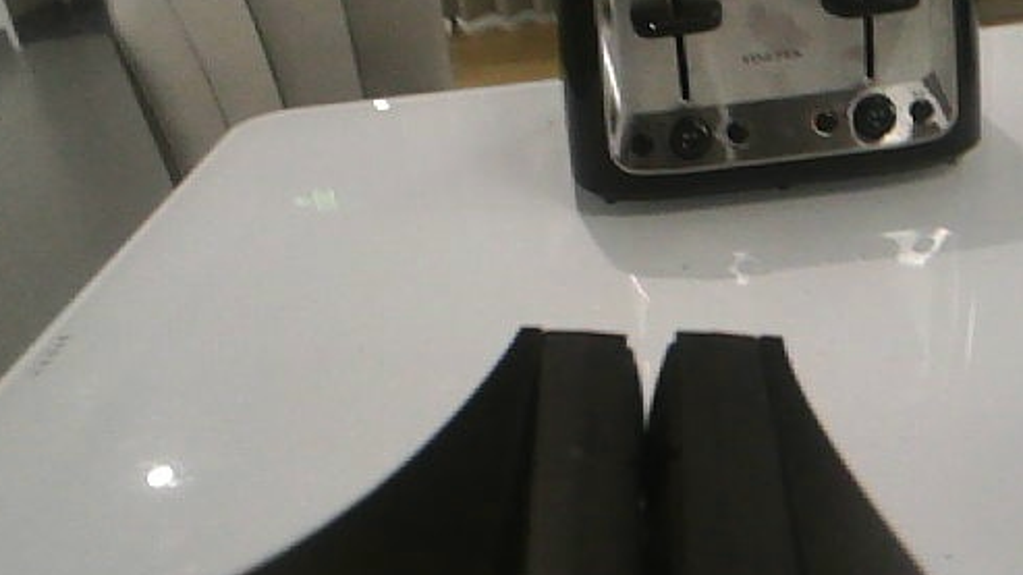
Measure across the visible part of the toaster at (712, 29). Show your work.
Actual span ≈ 24.5 cm
Edges: (562, 43), (971, 6)
Span in the image = sqrt((971 - 562)^2 + (43 - 6)^2) = 411 px
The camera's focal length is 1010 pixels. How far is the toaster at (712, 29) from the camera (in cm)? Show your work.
Distance = focal length * actual span / span in the image = 1010 * 24.5 / 411 = 60.2 cm
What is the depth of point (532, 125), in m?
0.819
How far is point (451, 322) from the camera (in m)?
0.546
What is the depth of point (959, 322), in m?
0.495
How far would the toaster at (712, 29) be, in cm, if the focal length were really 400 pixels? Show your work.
Distance = focal length * actual span / span in the image = 400 * 24.5 / 411 = 23.8 cm
